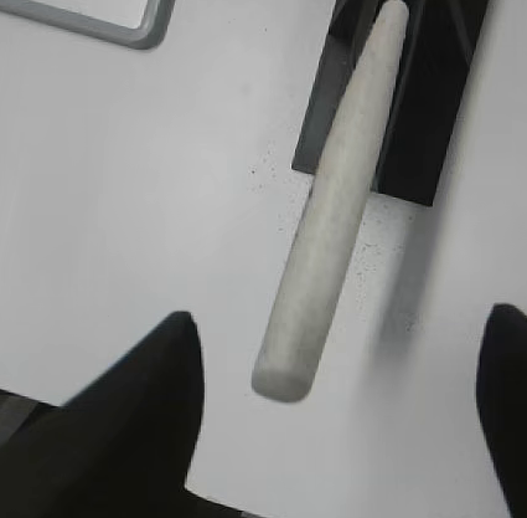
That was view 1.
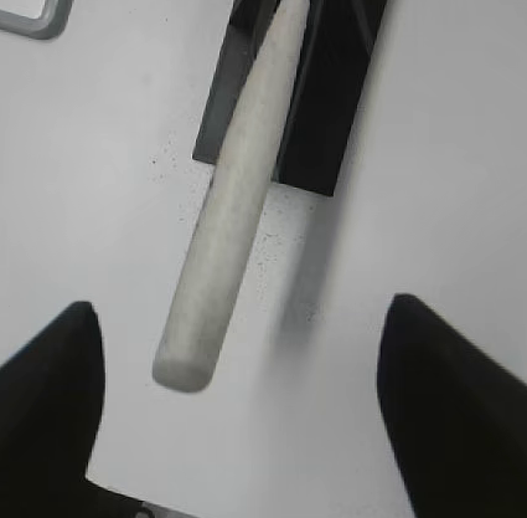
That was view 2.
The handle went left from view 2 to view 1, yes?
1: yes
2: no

2

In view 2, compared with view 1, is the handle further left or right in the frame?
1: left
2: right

1

